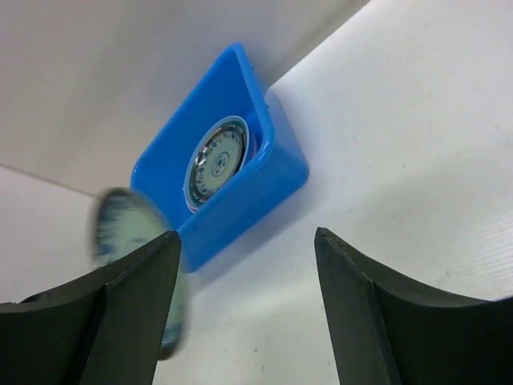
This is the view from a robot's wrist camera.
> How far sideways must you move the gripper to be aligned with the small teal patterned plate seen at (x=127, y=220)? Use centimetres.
left by 11.5 centimetres
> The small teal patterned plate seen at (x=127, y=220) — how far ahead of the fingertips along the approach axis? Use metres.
0.088 metres
